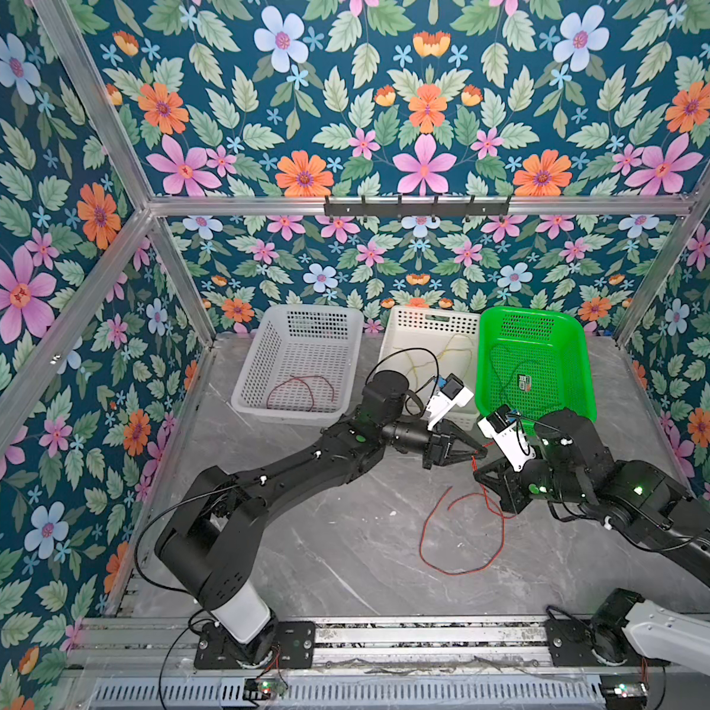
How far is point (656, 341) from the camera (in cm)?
111.3
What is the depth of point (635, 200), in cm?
94.9
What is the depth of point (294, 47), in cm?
73.2
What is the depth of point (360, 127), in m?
0.830
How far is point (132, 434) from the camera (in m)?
0.932
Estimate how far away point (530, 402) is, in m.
1.074
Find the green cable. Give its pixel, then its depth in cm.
(502, 384), 110.5 cm
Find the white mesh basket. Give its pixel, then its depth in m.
(303, 361), 1.156 m
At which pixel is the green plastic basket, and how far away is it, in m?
(536, 362), 1.158 m
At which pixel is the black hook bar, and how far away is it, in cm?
(363, 209), 93.4 cm
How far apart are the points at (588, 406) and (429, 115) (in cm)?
68.5
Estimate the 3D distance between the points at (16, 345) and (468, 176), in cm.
85.4
